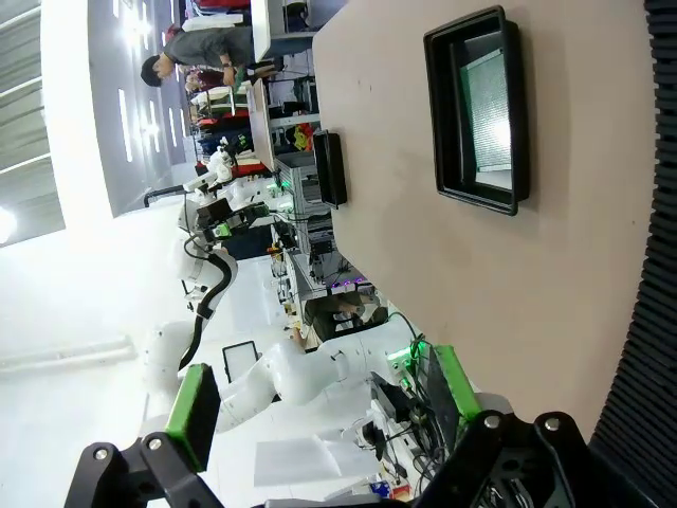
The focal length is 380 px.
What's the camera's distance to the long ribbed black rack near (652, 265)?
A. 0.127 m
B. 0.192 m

B

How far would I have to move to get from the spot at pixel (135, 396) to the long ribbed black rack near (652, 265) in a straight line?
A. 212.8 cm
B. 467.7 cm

B

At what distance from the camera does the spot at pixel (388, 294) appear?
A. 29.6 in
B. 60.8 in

A

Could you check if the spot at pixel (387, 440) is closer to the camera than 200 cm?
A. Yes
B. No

A

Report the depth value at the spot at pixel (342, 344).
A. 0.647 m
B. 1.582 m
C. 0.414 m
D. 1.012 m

D

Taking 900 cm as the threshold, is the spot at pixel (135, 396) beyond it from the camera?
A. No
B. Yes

A

